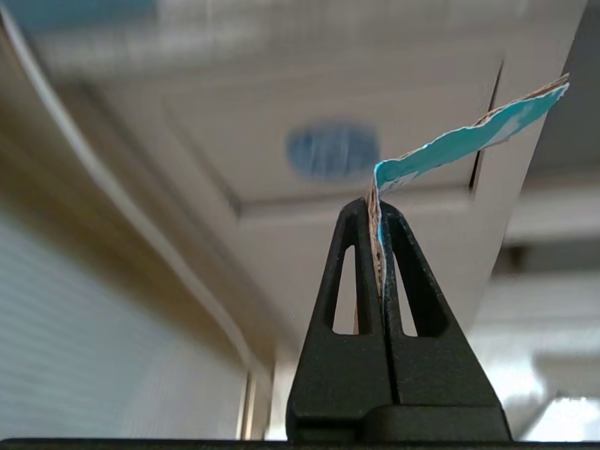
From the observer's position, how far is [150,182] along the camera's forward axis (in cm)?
45.1

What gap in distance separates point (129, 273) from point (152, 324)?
0.293 ft

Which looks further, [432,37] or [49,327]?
[49,327]

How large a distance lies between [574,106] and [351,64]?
329 mm

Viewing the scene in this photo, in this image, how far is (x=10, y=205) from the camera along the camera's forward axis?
37.3 cm

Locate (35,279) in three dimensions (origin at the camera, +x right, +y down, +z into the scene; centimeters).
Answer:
(-24.5, 5.1, 40.0)

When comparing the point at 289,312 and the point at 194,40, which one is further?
the point at 289,312

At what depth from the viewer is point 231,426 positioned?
2.618 feet

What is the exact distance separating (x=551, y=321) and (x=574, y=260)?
0.482 feet

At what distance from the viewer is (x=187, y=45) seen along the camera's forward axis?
0.28 m

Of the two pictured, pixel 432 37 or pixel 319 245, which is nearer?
pixel 432 37

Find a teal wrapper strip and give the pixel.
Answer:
(465, 139)

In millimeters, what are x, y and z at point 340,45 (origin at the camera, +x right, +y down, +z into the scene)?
(32, -138, 313)

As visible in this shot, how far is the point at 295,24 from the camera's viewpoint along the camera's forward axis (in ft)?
0.86

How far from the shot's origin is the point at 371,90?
35.1cm

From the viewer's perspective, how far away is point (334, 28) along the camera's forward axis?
26.3 centimetres

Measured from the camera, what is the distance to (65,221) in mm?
424

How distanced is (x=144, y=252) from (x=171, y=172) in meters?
0.12
